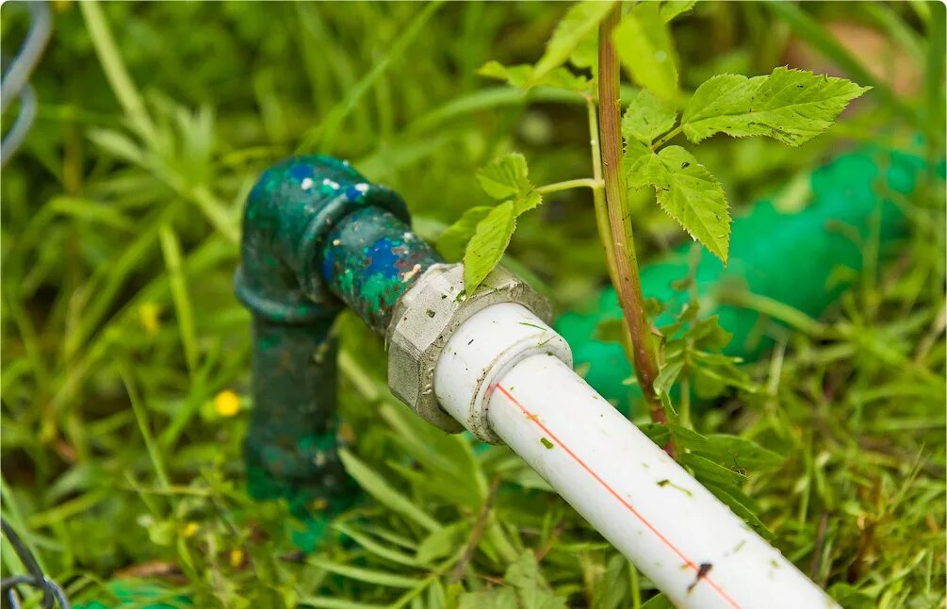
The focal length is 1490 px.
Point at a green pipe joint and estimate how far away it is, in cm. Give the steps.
Pixel: (302, 304)
Edges: (302, 509), (367, 182)
Size in pixels = √((367 − 302)² + (509 − 182)²) = 333 px
Physical size ≈ 9.4 cm
Depth = focal length × physical size / size in pixels = 1490 × 9.4 / 333 = 42.1 cm
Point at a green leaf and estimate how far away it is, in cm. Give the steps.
Pixel: (768, 106)
Edges: (685, 113), (867, 90)
Size in pixels = √((867 − 685)² + (113 − 90)²) = 183 px
Physical size ≈ 4.5 cm
Depth = focal length × physical size / size in pixels = 1490 × 4.5 / 183 = 36.6 cm
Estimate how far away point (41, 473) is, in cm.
55.0
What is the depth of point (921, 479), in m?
0.480
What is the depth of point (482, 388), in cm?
37.2
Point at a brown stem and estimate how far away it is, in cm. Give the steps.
Pixel: (621, 214)
Edges: (606, 17), (651, 419)
Size in pixels = √((651 − 606)² + (419 − 17)²) = 405 px
Physical size ≈ 10.2 cm
Depth = focal length × physical size / size in pixels = 1490 × 10.2 / 405 = 37.5 cm
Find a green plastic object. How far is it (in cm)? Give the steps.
Pixel: (763, 263)
Edges: (579, 369), (922, 170)
Size in pixels = √((922 − 579)² + (369 − 170)²) = 397 px
Physical size ≈ 14.9 cm
Depth = focal length × physical size / size in pixels = 1490 × 14.9 / 397 = 55.9 cm
